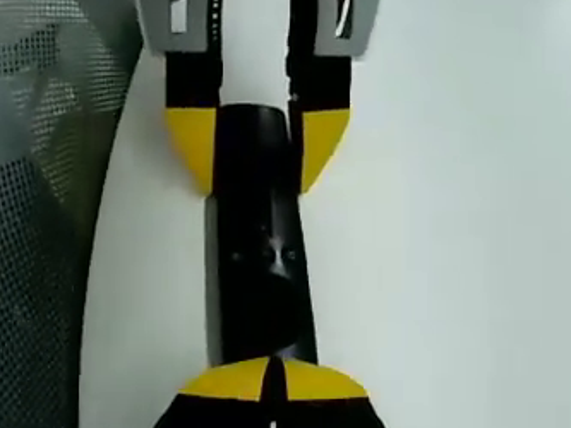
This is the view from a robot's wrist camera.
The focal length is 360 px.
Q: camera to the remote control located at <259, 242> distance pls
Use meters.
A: 0.159 m.
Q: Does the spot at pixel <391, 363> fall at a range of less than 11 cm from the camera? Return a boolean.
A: False
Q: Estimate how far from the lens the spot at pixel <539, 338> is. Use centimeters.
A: 17.0 cm.
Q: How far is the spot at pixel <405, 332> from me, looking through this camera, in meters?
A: 0.163 m.
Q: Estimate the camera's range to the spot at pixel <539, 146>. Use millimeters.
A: 244 mm.
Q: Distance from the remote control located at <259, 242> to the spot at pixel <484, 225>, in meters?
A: 0.139 m.
